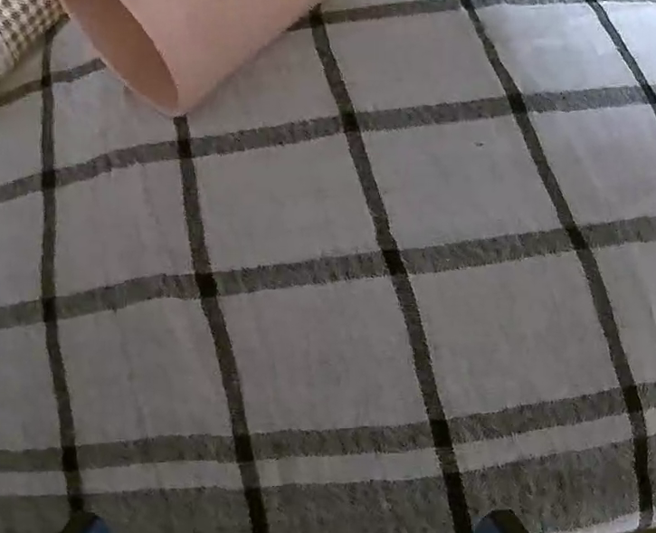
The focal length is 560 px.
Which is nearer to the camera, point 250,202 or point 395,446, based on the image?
point 395,446

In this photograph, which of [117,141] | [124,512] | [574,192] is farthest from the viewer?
[117,141]

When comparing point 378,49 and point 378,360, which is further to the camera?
point 378,49

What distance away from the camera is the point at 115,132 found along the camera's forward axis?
194mm

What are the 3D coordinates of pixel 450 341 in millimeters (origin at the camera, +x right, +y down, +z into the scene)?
(36, 21, 159)

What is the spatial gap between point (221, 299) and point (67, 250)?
0.062 meters

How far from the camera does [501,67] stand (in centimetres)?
18.8

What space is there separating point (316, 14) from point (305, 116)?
0.051m

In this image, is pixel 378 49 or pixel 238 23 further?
pixel 378 49

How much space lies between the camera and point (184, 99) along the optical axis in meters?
0.164

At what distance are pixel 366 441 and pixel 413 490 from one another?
19mm

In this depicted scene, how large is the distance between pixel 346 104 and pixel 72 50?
12.4cm

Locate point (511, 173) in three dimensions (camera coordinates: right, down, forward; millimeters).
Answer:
(59, -32, 174)

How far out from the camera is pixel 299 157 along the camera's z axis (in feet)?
0.598

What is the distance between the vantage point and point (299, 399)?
0.515 ft

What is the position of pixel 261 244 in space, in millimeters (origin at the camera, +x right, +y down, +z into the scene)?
(-21, -7, 174)

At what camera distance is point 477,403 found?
0.499ft

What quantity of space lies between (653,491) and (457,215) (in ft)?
0.345

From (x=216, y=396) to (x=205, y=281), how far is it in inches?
1.42

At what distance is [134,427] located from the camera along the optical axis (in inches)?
6.23

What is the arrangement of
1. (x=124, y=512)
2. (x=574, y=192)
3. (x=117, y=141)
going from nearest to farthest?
1. (x=124, y=512)
2. (x=574, y=192)
3. (x=117, y=141)

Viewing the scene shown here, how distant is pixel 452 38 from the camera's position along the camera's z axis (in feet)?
0.636

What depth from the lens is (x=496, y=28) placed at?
0.194 metres
